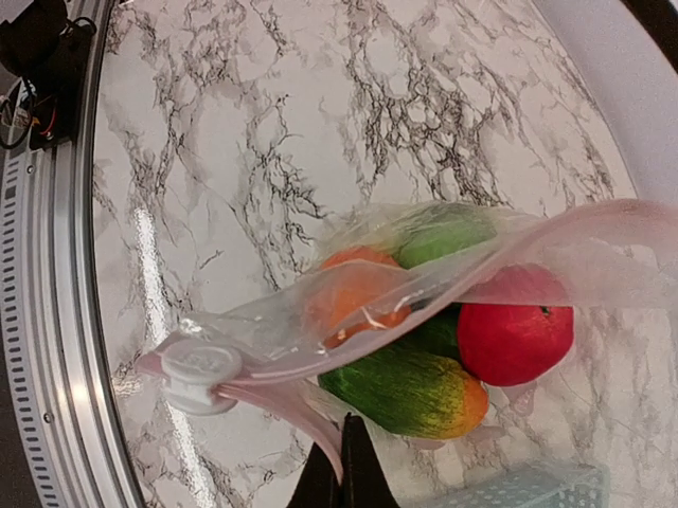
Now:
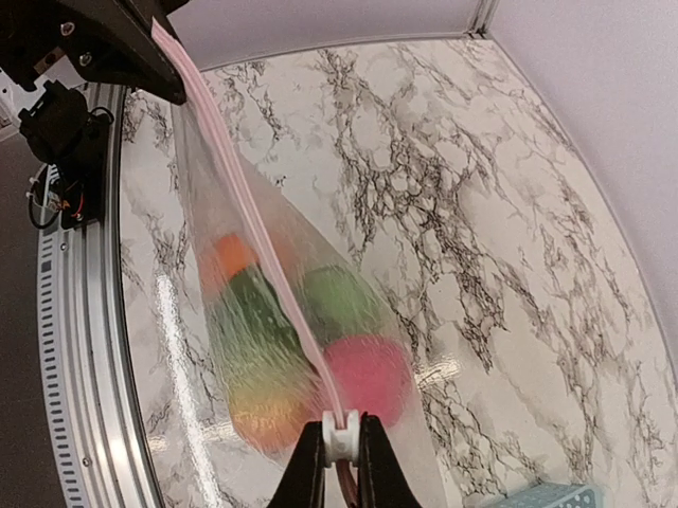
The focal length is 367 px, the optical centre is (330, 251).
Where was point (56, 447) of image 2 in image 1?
[16, 400]
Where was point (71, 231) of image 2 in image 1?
[40, 152]
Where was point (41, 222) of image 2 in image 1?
[9, 142]
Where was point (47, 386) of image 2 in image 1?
[6, 330]
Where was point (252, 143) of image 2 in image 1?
[252, 57]
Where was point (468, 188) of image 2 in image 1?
[491, 130]
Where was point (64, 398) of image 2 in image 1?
[24, 344]
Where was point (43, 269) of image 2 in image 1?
[7, 196]
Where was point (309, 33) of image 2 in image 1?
out of view
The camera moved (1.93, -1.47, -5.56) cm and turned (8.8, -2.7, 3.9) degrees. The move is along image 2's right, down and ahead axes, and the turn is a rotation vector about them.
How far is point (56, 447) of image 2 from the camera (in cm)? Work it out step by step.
In image 1: (16, 400)
Lens distortion: too large to triangulate
Depth ≈ 30.3 cm
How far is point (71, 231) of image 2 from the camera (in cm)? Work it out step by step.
In image 1: (40, 152)
Lens distortion: too large to triangulate
Depth ≈ 41.0 cm
